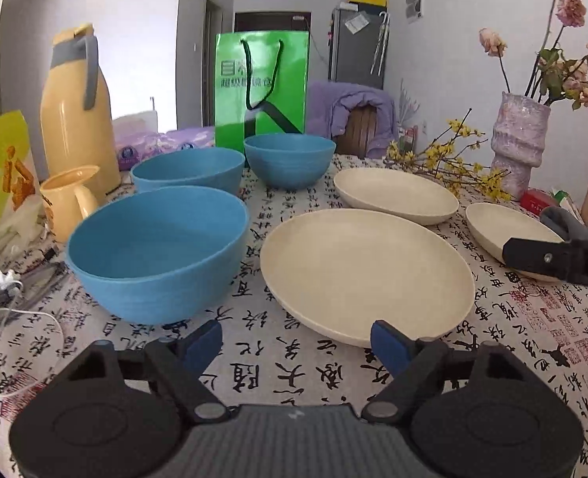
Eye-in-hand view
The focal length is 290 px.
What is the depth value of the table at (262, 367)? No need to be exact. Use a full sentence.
In camera coordinates, the table at (262, 367) has a depth of 18 cm.
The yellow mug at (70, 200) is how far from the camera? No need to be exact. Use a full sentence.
Seen from the camera, the yellow mug at (70, 200) lies at a depth of 27 cm.
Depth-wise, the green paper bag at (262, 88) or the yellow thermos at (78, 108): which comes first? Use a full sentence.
Between the yellow thermos at (78, 108) and the green paper bag at (262, 88), the nearer to the camera turns out to be the yellow thermos.
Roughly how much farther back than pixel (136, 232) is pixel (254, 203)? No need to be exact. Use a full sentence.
Measured from the camera, pixel (254, 203) sits behind pixel (136, 232) by 15 cm.
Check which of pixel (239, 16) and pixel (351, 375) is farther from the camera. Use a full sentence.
Of pixel (239, 16) and pixel (351, 375), the one sitting further away is pixel (239, 16).
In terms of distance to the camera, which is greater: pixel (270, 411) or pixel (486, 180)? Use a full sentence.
Between pixel (270, 411) and pixel (486, 180), the one lying at greater depth is pixel (486, 180).
